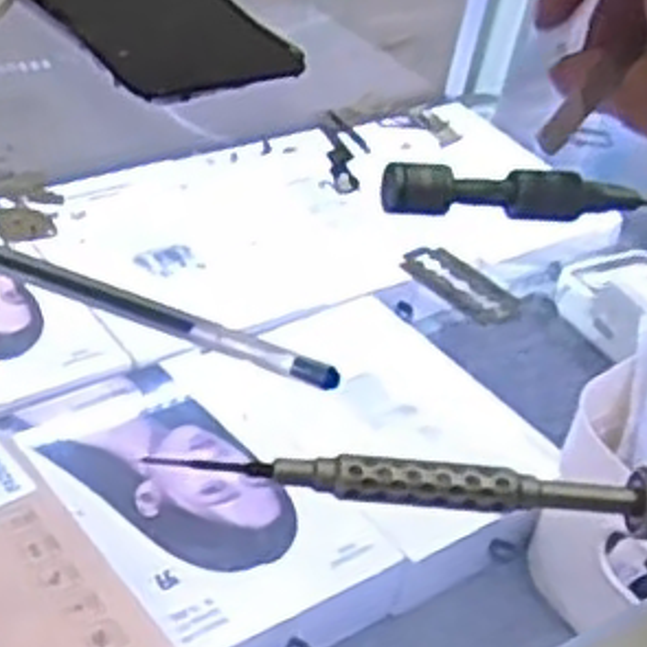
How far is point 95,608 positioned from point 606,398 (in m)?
0.297

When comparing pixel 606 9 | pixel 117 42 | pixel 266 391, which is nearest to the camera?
pixel 606 9

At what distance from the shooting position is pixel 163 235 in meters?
0.772

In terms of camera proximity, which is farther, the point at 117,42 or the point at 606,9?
the point at 117,42

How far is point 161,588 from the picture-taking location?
0.567 meters

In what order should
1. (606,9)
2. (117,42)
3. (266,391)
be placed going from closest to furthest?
1. (606,9)
2. (117,42)
3. (266,391)

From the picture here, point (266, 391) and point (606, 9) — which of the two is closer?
point (606, 9)

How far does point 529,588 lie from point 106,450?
0.231 meters

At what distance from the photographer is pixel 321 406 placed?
681mm

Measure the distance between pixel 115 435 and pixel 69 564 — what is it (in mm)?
123

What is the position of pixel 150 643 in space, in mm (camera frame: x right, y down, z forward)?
(-71, 132, 504)

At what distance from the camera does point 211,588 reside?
0.572 m

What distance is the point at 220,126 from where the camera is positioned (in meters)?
0.460

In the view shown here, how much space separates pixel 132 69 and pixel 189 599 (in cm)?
24.5

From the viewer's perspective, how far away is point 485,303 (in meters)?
0.396

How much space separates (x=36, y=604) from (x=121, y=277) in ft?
0.962

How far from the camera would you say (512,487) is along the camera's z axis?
312 millimetres

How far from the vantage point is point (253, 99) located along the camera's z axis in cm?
46.4

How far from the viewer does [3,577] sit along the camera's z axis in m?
0.517

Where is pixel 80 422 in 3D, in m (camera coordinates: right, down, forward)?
(-0.127, 0.052, 0.642)

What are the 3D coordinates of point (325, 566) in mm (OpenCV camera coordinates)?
(1, 117, 597)

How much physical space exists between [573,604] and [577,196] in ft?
0.928
